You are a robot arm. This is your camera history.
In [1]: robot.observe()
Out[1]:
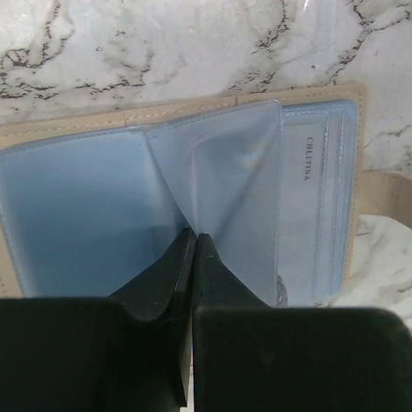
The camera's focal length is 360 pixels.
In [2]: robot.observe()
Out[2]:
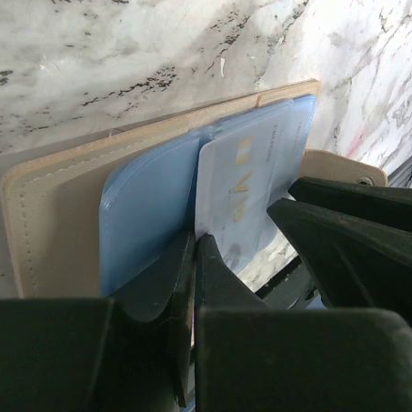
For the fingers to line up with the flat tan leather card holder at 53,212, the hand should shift 3.4 cm to the left.
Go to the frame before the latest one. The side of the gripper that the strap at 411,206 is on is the right.
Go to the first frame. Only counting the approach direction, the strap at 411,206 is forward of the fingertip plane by 1.1 cm.
